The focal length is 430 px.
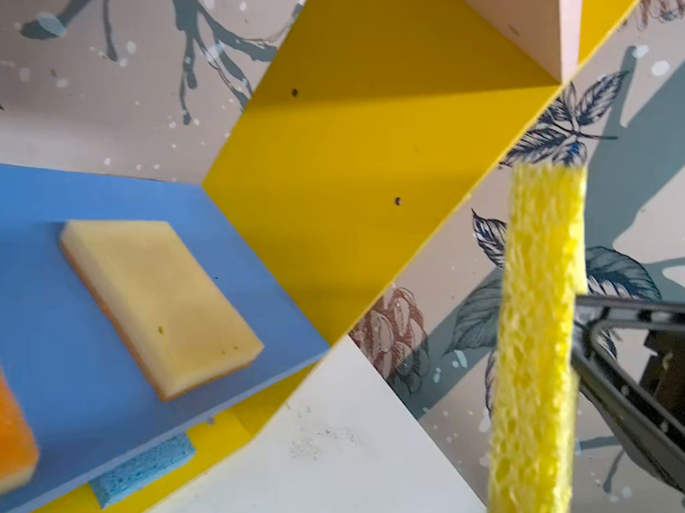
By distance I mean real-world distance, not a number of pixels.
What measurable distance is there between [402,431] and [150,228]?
0.459m

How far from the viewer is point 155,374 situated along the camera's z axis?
227 mm

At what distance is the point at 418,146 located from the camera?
1.075ft

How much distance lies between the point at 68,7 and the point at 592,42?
50.7 cm

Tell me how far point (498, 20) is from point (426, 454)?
520mm

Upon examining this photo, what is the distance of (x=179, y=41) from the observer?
58.7 centimetres

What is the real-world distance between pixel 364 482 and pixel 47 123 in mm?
557

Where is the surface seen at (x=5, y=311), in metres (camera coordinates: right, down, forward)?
(-0.165, 0.026, 0.210)

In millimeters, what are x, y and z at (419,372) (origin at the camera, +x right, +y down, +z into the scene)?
(134, 189, 728)

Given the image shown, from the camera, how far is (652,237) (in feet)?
1.811

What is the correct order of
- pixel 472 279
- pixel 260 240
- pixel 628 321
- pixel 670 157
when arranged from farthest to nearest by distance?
pixel 472 279
pixel 670 157
pixel 260 240
pixel 628 321

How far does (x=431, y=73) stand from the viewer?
0.322 m

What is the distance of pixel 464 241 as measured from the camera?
67.8cm

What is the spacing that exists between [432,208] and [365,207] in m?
0.055

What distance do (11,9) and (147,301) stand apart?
0.388 m

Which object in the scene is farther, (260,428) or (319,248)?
(260,428)

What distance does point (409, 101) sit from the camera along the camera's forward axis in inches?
12.99

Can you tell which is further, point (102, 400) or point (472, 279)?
point (472, 279)

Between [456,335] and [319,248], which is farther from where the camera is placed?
[456,335]

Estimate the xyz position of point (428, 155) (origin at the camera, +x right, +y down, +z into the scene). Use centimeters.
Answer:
(6.4, -6.9, 32.5)

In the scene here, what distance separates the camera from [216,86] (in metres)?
0.671

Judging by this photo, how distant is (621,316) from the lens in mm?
145

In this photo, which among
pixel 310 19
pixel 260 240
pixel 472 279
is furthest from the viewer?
pixel 472 279
